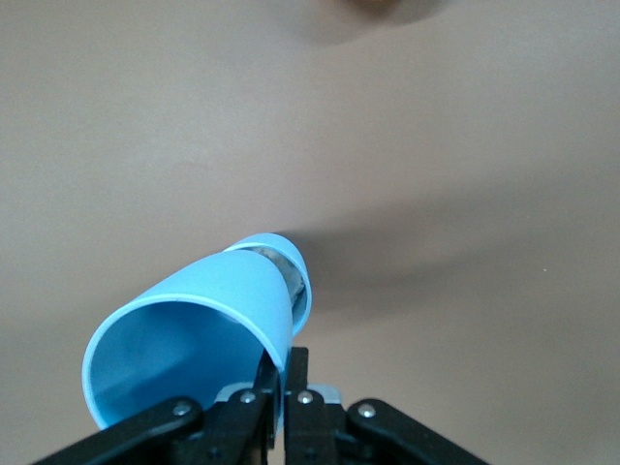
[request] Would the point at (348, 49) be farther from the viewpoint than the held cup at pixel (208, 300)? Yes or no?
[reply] Yes
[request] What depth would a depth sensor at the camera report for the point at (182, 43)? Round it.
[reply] Roughly 33 centimetres
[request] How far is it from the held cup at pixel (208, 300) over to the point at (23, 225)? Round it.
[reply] Roughly 33 centimetres
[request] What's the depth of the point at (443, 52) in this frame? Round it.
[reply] Roughly 33 centimetres
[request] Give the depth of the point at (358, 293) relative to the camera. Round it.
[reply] Roughly 37 centimetres
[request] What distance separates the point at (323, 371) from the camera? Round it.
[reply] Roughly 39 centimetres
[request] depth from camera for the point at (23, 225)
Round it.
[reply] Roughly 36 centimetres
